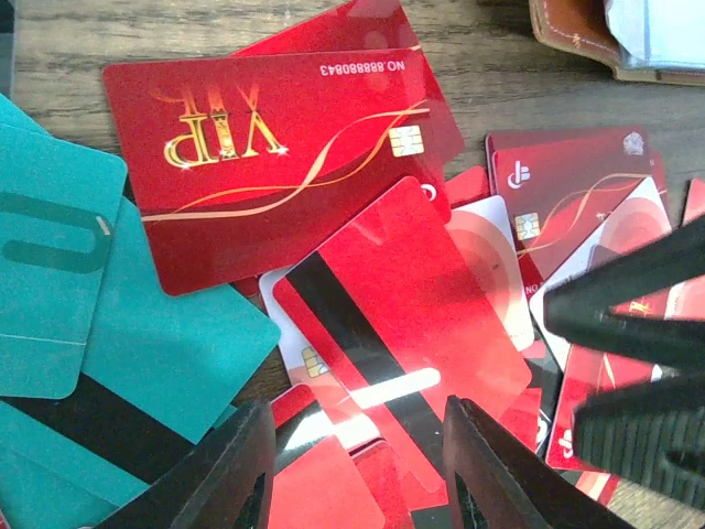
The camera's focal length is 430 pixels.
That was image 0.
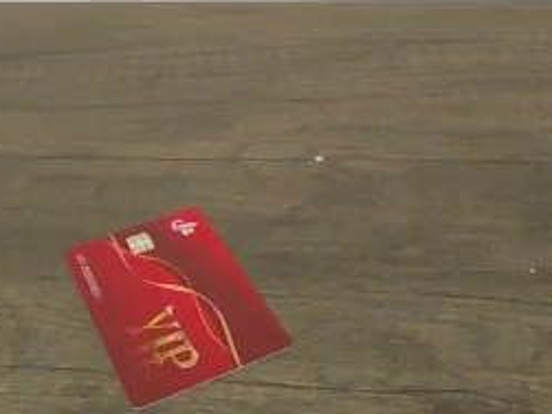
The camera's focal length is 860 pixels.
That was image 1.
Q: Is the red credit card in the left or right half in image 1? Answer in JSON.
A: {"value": "left"}
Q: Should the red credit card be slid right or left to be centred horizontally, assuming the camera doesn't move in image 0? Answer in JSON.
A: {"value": "right"}
